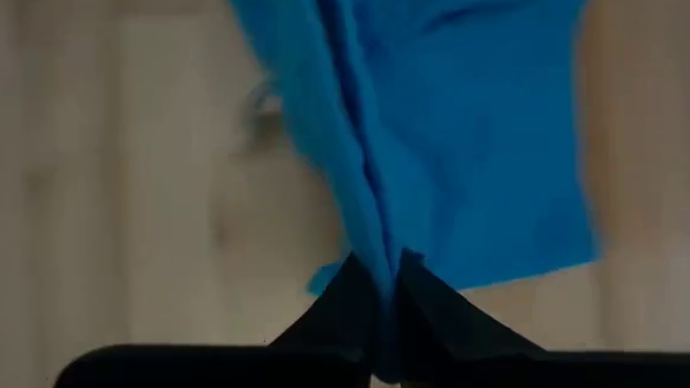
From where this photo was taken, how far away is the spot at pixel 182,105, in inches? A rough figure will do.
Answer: Close to 8 inches.
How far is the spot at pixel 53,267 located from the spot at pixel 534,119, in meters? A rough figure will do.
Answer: It comes to 0.26 meters.
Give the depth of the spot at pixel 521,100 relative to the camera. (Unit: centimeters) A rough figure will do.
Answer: The camera is 21 centimeters from the spot at pixel 521,100.
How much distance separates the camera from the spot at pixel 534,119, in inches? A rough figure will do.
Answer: 8 inches.
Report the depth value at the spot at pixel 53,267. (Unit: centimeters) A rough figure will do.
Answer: That's 18 centimeters.
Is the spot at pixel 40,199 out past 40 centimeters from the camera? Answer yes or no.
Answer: No.
